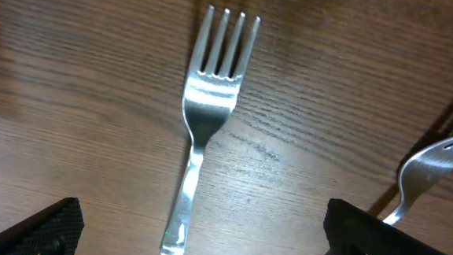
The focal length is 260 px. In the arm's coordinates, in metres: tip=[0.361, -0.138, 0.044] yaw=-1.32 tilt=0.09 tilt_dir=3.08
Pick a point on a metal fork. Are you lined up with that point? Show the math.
Metal fork: at (212, 83)
Going straight down, the gripper lands at: (203, 136)
Gap right in the picture ≈ 0.005 m
Gap up in the picture ≈ 0.031 m
Picture right, in the arm's axes = (cos(yaw), sin(yaw)) = (cos(-1.32), sin(-1.32)) = (0.248, -0.969)
Picture up, in the arm's axes = (-sin(yaw), cos(yaw)) = (0.969, 0.248)
Move = gap right × picture right + gap up × picture up = 0.005 × (0.248, -0.969) + 0.031 × (0.969, 0.248) = (0.031, 0.003) m
Target = tip + move = (0.361, -0.138) + (0.031, 0.003) = (0.392, -0.135) m
Distance to move = √(0.031² + 0.003²) = 0.031 m
Lined up (within 0.02 m)? 0.031 ≥ 0.02, so no
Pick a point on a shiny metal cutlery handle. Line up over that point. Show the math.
Shiny metal cutlery handle: at (175, 233)
Going straight down, the gripper lands at: (203, 136)
Gap right in the picture ≈ -0.019 m
Gap up in the picture ≈ -0.087 m
Picture right, in the arm's axes = (cos(yaw), sin(yaw)) = (cos(-1.32), sin(-1.32)) = (0.248, -0.969)
Picture up, in the arm's axes = (-sin(yaw), cos(yaw)) = (0.969, 0.248)
Move = gap right × picture right + gap up × picture up = -0.019 × (0.248, -0.969) + (-0.087) × (0.969, 0.248) = (-0.089, -0.003) m
Target = tip + move = (0.361, -0.138) + (-0.089, -0.003) = (0.272, -0.141) m
Distance to move = √((-0.089)² + (-0.003)²) = 0.089 m
Already lined up (within 0.02 m)? 0.089 ≥ 0.02, so no
